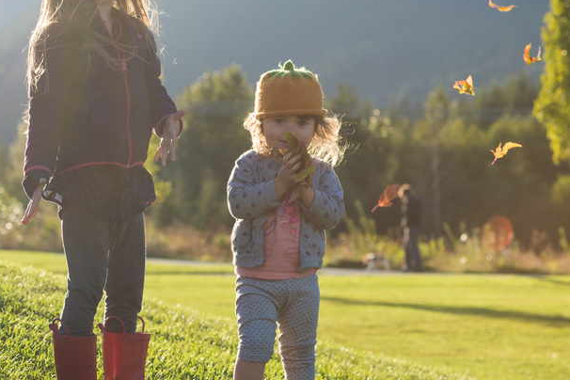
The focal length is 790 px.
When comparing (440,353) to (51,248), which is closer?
(440,353)

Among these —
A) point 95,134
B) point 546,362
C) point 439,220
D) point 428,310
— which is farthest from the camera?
point 439,220

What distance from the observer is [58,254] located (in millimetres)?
21870

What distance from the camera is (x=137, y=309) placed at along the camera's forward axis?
11.8 feet

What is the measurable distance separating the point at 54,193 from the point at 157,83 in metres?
0.79

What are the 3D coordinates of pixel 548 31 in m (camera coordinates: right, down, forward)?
(5.92, -3.56, 17.48)

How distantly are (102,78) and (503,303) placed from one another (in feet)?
37.9

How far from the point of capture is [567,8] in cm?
1737

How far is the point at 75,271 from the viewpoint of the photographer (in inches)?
131

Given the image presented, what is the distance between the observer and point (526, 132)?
58.7m

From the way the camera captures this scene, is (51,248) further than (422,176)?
No

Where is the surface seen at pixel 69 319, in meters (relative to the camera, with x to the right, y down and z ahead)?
(-0.92, 0.55, 3.38)

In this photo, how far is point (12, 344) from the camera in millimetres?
3923

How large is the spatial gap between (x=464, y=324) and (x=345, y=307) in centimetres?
206

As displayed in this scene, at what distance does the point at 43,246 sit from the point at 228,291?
53.3ft

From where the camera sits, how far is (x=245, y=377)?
11.2 ft

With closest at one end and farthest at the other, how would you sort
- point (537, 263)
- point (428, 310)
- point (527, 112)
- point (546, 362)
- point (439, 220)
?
1. point (546, 362)
2. point (428, 310)
3. point (537, 263)
4. point (439, 220)
5. point (527, 112)

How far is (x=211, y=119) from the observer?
5608 centimetres

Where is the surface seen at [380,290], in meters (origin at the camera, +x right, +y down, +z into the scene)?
(1.83, 1.91, 15.30)

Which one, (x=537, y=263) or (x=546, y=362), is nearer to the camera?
(x=546, y=362)

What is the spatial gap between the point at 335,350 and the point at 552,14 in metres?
13.3

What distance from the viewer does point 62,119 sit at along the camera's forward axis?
332 centimetres

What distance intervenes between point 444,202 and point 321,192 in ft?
164
